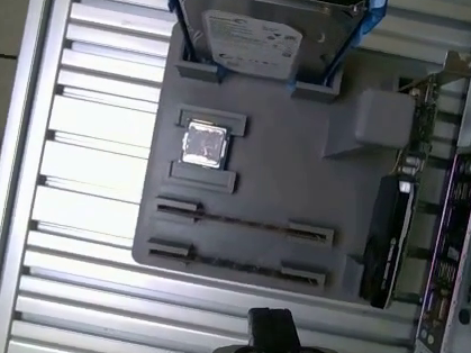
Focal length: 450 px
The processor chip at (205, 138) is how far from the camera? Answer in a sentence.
The depth is 35.8 centimeters.
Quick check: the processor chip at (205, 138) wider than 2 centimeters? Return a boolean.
True
